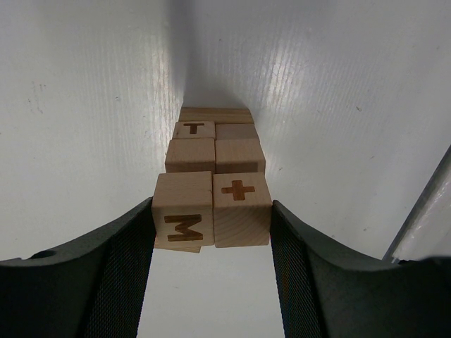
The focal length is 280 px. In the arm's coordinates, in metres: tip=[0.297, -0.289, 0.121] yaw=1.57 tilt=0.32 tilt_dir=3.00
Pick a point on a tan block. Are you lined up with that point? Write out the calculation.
Tan block: at (243, 203)
Going straight down, the gripper lands at: (213, 203)
Offset right in the image ≈ 0.015 m
Offset up in the image ≈ 0.008 m
Image right, in the arm's axes = (cos(yaw), sin(yaw)) = (cos(1.57), sin(1.57)) = (0.001, 1.000)
Image up, in the arm's axes = (-sin(yaw), cos(yaw)) = (-1.000, 0.001)
Move = offset right × image right + offset up × image up = 0.015 × (0.001, 1.000) + 0.008 × (-1.000, 0.001) = (-0.008, 0.015) m
New position = tip + move = (0.297, -0.289) + (-0.008, 0.015) = (0.289, -0.274) m
Distance to move = √((-0.008)² + 0.015²) = 0.017 m
Lined up (within 0.02 m)? 0.017 < 0.02, so yes
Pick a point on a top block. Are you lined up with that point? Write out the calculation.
Top block: at (190, 129)
Going straight down, the gripper lands at: (213, 203)
Offset right in the image ≈ -0.016 m
Offset up in the image ≈ 0.014 m
Image right, in the arm's axes = (cos(yaw), sin(yaw)) = (cos(1.57), sin(1.57)) = (0.001, 1.000)
Image up, in the arm's axes = (-sin(yaw), cos(yaw)) = (-1.000, 0.001)
Move = offset right × image right + offset up × image up = -0.016 × (0.001, 1.000) + 0.014 × (-1.000, 0.001) = (-0.014, -0.016) m
New position = tip + move = (0.297, -0.289) + (-0.014, -0.016) = (0.283, -0.305) m
Distance to move = √((-0.014)² + (-0.016)²) = 0.021 m
Lined up (within 0.02 m)? 0.021 ≥ 0.02, so no
